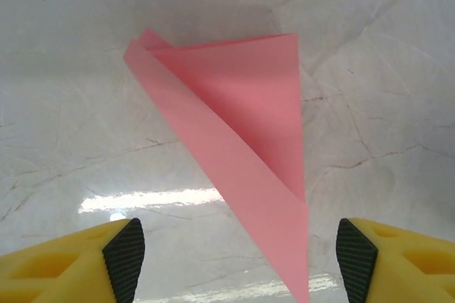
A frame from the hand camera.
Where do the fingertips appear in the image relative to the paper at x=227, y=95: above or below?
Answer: below
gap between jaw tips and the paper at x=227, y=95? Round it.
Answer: around 9 centimetres
